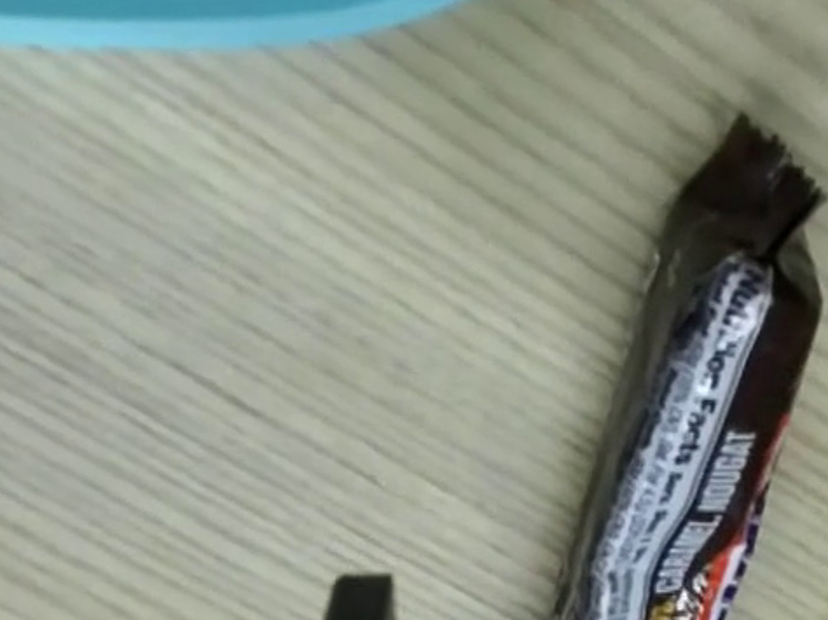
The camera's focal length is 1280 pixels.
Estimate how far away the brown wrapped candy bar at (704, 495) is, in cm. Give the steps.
Actual size ≈ 2.9 cm
Edge pixels: (596, 463), (764, 513)
Size in the image = sqrt((764 - 596)^2 + (513 - 463)^2) = 175 px
Depth = focal length * actual size / size in the image = 1280 * 2.9 / 175 = 21.2 cm
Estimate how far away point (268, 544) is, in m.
0.24
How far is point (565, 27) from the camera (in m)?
0.19
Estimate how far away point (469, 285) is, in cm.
21.4
